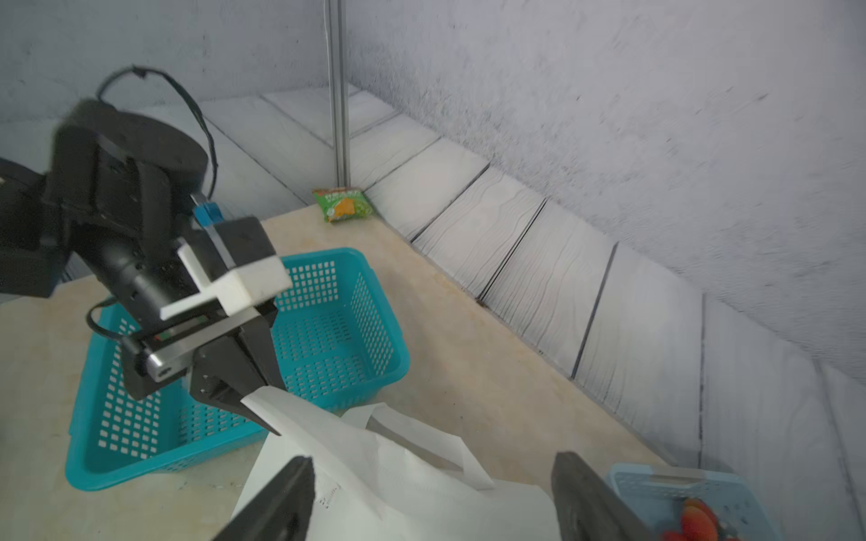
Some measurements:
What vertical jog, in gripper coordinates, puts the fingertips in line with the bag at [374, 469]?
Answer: down 10.9 centimeters
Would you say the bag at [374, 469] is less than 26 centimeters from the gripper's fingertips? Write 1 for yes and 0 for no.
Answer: 1
